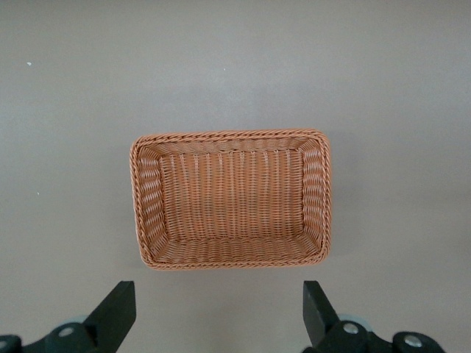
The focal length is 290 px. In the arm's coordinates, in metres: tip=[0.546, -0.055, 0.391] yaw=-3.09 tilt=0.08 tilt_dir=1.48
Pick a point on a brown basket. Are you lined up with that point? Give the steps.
Brown basket: pixel (226, 198)
Spot straight below the gripper: (234, 177)
Offset right in the image ≈ -0.017 m
Offset up in the image ≈ -0.040 m
Image right, in the arm's axes = (cos(yaw), sin(yaw)) = (cos(-3.09), sin(-3.09)) = (-0.999, -0.052)
Image up, in the arm's axes = (-sin(yaw), cos(yaw)) = (0.052, -0.999)
Move = offset right × image right + offset up × image up = -0.017 × (-0.999, -0.052) + (-0.040) × (0.052, -0.999) = (0.015, 0.041) m
Target = tip + move = (0.546, -0.055) + (0.015, 0.041) = (0.561, -0.014) m
Length of the move = √(0.015² + 0.041²) = 0.044 m
Lined up (within 0.02 m)? 0.044 ≥ 0.02, so no
